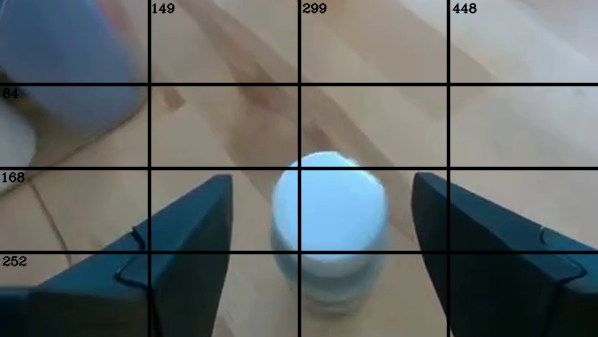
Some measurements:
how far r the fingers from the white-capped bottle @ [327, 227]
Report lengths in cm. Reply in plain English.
1.2 centimetres in a straight line.
